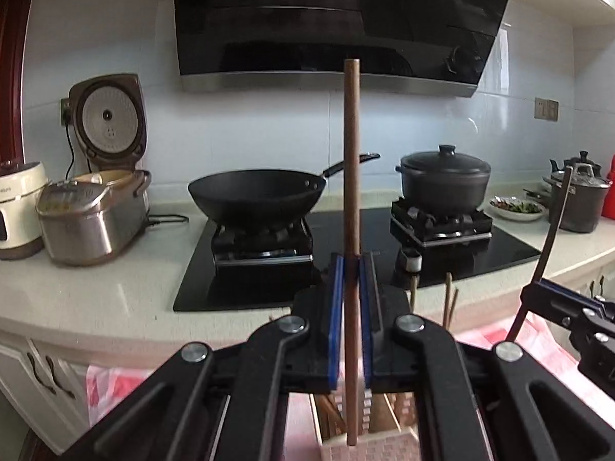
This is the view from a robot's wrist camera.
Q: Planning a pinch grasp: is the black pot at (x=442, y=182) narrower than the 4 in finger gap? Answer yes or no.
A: no
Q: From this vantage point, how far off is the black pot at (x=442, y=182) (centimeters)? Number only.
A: 69.3
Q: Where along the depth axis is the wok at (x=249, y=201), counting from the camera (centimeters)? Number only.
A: 54.1
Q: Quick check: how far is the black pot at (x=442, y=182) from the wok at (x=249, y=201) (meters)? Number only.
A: 0.417
